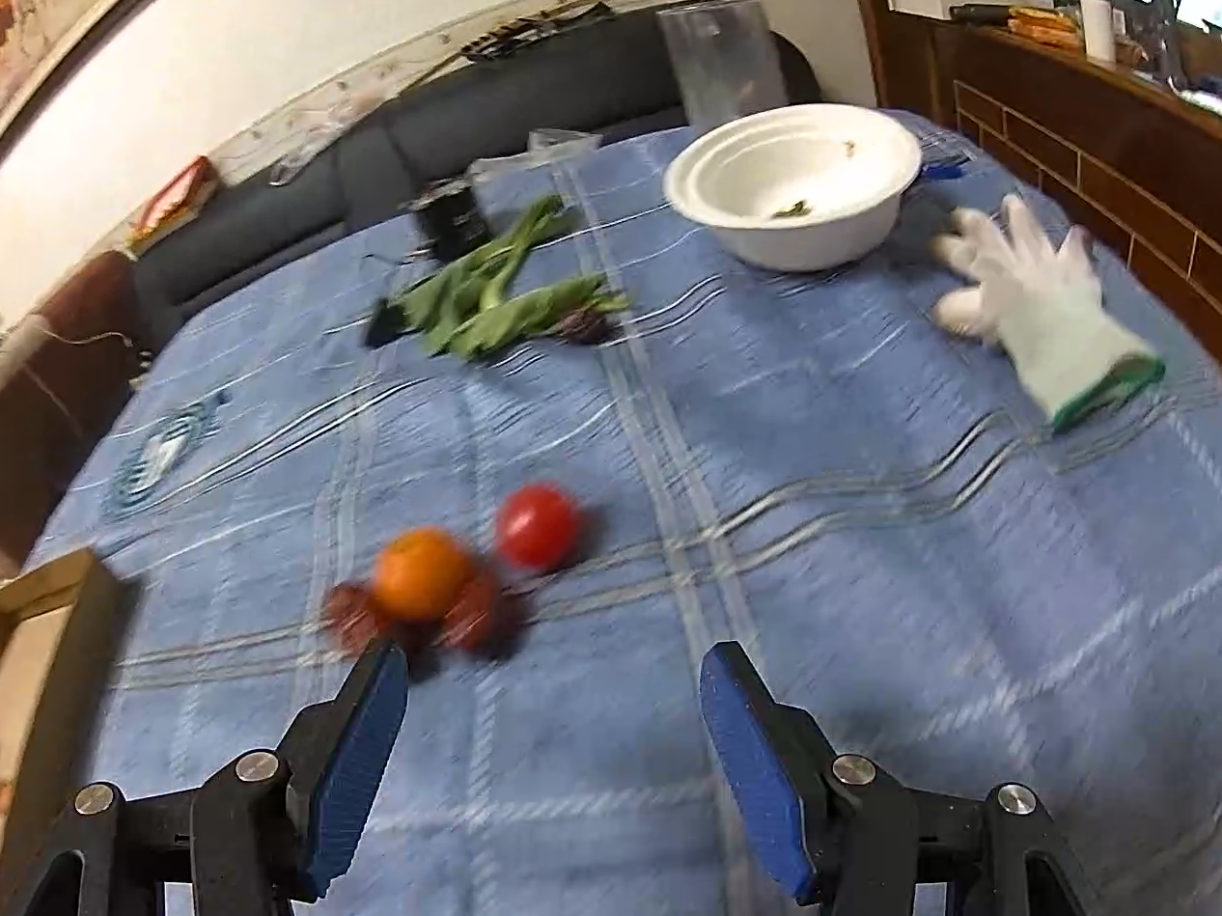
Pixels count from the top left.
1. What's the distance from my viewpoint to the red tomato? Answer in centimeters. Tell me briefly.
Somewhere near 20.8 cm.
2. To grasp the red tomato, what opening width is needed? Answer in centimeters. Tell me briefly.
Looks like 3.0 cm.
